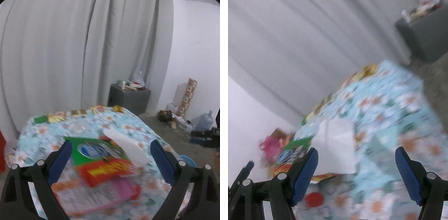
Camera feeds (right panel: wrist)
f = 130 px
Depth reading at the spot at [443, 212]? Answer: 8.8 cm
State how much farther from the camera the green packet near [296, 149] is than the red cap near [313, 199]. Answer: 7.1 cm
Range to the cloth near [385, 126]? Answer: 24.6 cm
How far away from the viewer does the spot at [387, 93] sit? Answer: 30.2 cm
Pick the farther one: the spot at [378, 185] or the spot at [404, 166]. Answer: the spot at [378, 185]
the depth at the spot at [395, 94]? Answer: 28.5 cm
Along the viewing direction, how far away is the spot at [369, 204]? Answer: 16.7 cm
